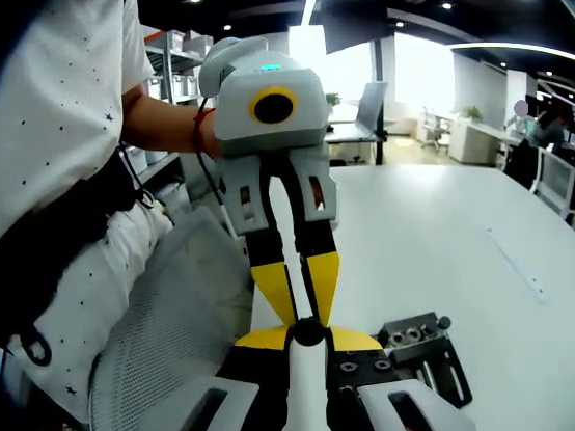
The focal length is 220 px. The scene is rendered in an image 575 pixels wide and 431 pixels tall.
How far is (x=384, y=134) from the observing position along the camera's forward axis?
0.907m

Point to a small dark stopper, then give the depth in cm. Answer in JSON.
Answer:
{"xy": [309, 332], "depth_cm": 11.4}

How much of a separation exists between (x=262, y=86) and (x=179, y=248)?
0.899 feet

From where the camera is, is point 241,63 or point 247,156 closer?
point 241,63

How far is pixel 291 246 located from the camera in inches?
18.25

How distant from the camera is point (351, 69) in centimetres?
345.9

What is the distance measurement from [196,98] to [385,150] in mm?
3019

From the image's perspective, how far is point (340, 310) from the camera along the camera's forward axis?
0.318 m

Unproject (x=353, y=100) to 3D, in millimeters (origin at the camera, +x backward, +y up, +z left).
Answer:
(-3775, 2278, -1250)

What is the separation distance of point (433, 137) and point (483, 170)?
3.496m

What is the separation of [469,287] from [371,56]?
4527mm

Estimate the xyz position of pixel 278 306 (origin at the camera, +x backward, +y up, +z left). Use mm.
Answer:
(-125, -55, 6)

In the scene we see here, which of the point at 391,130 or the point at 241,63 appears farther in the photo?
the point at 391,130

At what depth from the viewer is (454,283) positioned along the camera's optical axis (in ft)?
1.021

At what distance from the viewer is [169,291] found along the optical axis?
0.262m

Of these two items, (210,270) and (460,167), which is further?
(460,167)

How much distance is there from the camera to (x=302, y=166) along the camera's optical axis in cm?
15.6

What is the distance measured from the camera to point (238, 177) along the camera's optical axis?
152 mm
